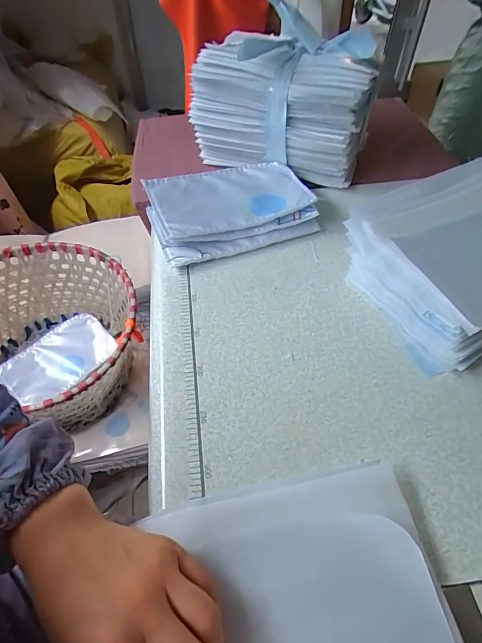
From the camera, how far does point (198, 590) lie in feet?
0.82

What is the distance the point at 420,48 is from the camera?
7.153 feet

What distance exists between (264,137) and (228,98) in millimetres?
72

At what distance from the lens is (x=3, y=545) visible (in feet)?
0.88

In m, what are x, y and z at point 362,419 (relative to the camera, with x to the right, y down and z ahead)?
(0.114, 0.091, 0.363)

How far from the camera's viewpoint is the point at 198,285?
47.1cm

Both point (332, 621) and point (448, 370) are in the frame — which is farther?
point (448, 370)

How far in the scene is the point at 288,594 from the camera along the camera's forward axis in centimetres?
27.5

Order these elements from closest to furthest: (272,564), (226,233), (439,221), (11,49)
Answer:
(272,564)
(439,221)
(226,233)
(11,49)

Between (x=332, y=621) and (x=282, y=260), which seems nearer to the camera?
(x=332, y=621)

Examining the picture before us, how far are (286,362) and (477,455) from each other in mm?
186

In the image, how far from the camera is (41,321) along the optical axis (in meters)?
0.98

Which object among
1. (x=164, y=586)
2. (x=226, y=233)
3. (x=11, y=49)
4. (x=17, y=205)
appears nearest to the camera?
(x=164, y=586)

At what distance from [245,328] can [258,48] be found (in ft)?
1.15

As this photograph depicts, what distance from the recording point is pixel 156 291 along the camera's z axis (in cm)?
46.8

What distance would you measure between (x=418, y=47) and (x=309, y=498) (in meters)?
2.67

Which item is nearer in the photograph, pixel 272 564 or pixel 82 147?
pixel 272 564

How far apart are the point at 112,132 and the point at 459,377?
1.68 m

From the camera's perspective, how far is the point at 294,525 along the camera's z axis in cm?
29.7

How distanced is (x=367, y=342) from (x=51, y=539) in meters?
0.33

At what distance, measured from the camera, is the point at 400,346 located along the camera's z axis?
41.0cm

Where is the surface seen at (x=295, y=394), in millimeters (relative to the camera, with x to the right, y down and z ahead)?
(53, 71, 378)

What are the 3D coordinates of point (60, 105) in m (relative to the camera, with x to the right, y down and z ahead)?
(-0.722, -0.864, 1.543)
